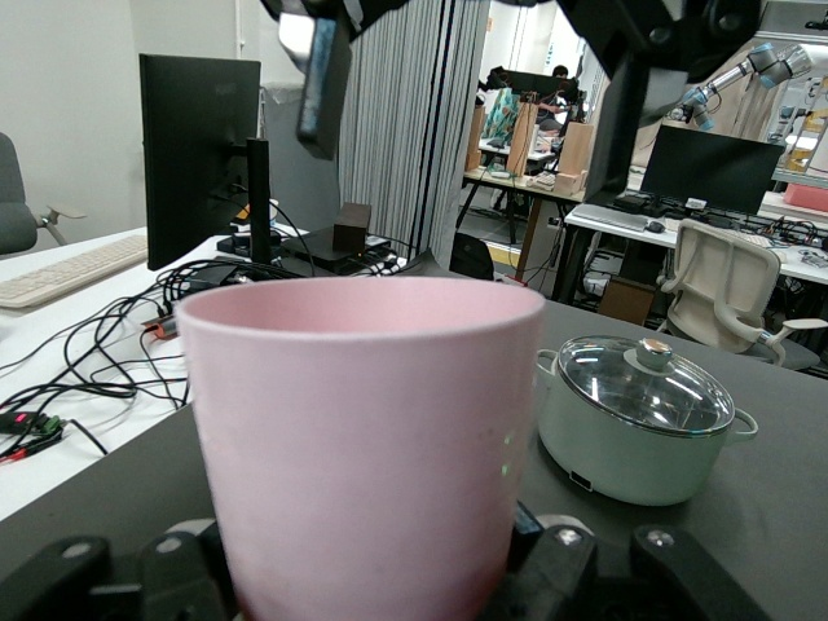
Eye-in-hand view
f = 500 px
The estimated length of the monitor near (726, 171) is 523 mm.
The monitor near (726, 171) appears at a camera distance of 2275 mm.
The breadth of the monitor near (726, 171) is about 297 mm.
Of the two, the pink cup and the pot, the farther is the pot.
